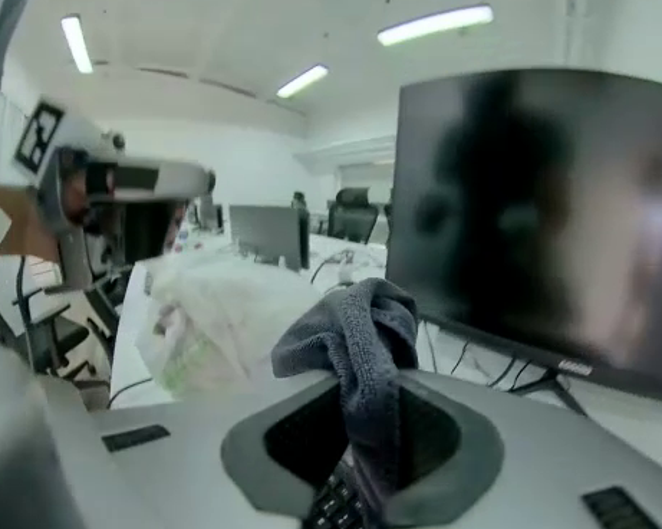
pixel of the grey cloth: (353, 332)
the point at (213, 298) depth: 30 cm
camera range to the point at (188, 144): 326 cm
